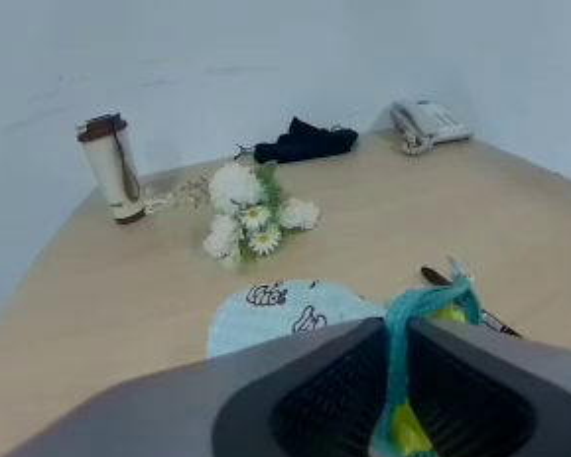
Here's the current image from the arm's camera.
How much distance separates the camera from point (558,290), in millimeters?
About 227 mm
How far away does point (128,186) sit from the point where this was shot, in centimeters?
About 53.6 cm
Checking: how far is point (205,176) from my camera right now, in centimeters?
About 71.5 cm
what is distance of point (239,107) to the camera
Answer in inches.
About 29.3 in
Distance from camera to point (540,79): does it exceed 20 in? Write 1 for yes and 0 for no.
1
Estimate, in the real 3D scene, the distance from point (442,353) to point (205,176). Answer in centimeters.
About 69.4 cm
